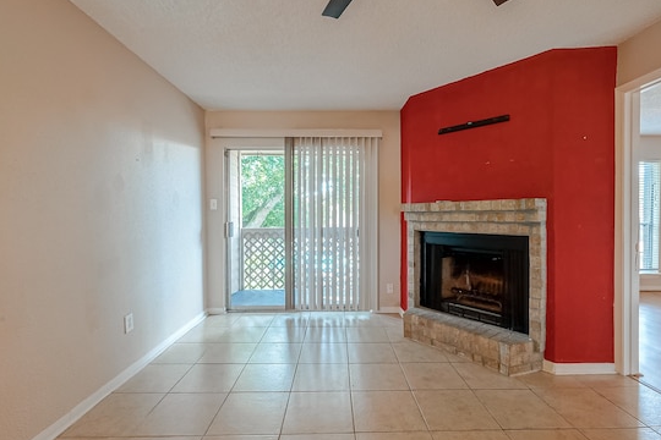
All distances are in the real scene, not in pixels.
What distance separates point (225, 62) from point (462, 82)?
1.95m

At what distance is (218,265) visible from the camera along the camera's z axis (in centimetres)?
372

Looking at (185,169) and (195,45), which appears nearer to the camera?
(195,45)

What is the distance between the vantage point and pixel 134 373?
233 centimetres

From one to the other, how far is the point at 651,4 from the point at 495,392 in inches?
94.9

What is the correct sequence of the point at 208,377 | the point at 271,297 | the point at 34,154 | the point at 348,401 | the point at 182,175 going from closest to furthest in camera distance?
1. the point at 34,154
2. the point at 348,401
3. the point at 208,377
4. the point at 182,175
5. the point at 271,297

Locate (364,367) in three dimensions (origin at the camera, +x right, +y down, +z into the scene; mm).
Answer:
(252, 1088, 2369)

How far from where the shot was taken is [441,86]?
9.43 feet

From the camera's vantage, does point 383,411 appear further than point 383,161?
No

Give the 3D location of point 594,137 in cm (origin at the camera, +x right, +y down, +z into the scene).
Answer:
(182, -57, 214)

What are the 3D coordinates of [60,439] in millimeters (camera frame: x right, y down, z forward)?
(-1359, 1108, 1673)

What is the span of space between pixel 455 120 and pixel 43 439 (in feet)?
11.1

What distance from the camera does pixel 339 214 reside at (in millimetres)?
3596

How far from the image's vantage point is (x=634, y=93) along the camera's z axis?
2.07 metres

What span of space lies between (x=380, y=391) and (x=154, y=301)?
74.2 inches

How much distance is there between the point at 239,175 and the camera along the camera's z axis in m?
4.95

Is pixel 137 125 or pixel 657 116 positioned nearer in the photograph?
pixel 137 125

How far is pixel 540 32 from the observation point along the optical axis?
1.97 metres

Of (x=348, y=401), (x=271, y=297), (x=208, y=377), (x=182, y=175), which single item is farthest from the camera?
(x=271, y=297)

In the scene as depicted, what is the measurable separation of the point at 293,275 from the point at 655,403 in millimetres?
2978

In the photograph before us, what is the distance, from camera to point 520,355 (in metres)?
2.20

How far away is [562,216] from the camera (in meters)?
2.18

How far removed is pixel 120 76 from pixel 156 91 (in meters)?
0.45
